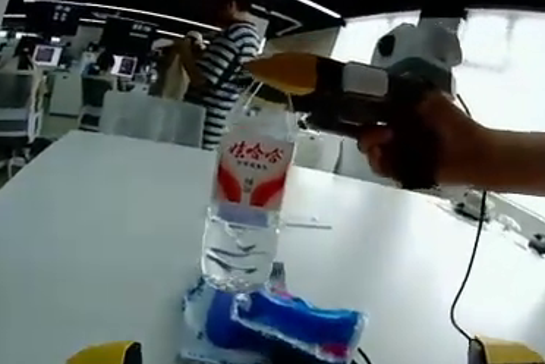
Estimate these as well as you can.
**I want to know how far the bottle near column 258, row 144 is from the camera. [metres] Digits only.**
0.192

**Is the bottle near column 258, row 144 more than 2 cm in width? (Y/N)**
Y.

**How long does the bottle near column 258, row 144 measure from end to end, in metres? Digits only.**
0.130

